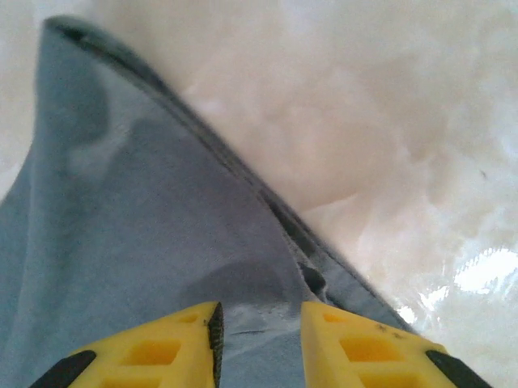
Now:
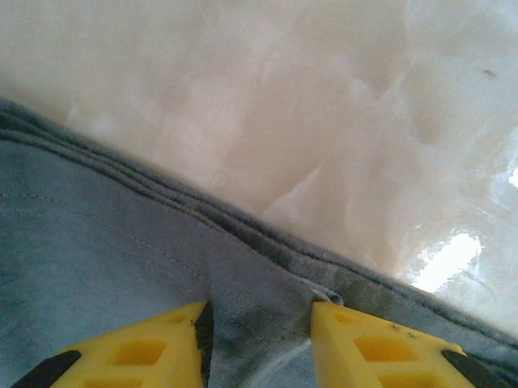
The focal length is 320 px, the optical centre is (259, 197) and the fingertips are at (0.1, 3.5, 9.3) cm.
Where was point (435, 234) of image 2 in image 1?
[417, 268]
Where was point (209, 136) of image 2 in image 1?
[289, 145]
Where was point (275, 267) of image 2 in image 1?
[299, 254]
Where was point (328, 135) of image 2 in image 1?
[372, 175]
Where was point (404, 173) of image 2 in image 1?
[411, 218]
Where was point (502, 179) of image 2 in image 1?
[470, 243]
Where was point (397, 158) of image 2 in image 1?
[410, 207]
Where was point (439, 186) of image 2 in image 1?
[431, 235]
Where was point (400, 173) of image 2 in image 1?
[408, 217]
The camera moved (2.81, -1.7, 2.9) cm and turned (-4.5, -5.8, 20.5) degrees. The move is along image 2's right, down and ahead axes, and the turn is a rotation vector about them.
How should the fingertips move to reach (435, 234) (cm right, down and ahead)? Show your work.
Same point in image 1: (417, 268)
Lens distortion: small
Without the rotation = (417, 268) rotated by (4.5, 5.8, -20.5) degrees = (469, 177)
Shift in y = 177 - 234 = -57 px
Pixels from centre = 177 - 197 = -20 px
Depth = (focal length · move down - pixels from centre · move ahead) / shift = (320 · (-1.7) - (-20) · 2.9) / (-57) = (-544 - (-58)) / (-57) = -486 / (-57) = 8.5 cm
Right of the camera = (x - centre x) · depth / focal length = (435 - 259) · 8.5 / 320 = 4.7 cm
Down from the camera = (y - centre y) · depth / focal length = (234 - 197) · 8.5 / 320 = 1.0 cm
Offset = (right, down, depth) - fingertips = (4.7, 1.0, 8.5) - (0.1, 3.5, 9.3) = (4.6, -2.5, -0.8) cm
Would closing now pinch that exact spot? no
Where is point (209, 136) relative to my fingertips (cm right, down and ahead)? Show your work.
Same point in image 1: (289, 145)
Lens distortion: small
Without the rotation = (289, 145) rotated by (4.5, 5.8, -20.5) degrees = (297, 105)
Shift in x = 297 - 209 = 88 px
Pixels from centre = 297 - 259 = 38 px
Depth = (focal length · move right - pixels from centre · move ahead) / shift = (320 · 2.81 - 38 · 2.9) / 88 = (899.2 - 110.2) / 88 = 789 / 88 = 9.0 cm
Right of the camera = (x - centre x) · depth / focal length = (209 - 259) · 9.0 / 320 = -1.4 cm
Down from the camera = (y - centre y) · depth / focal length = (136 - 197) · 9.0 / 320 = -1.7 cm
Offset = (right, down, depth) - fingertips = (-1.4, -1.7, 9.0) - (0.1, 3.5, 9.3) = (-1.5, -5.2, -0.3) cm
Would closing now pinch that exact spot? no
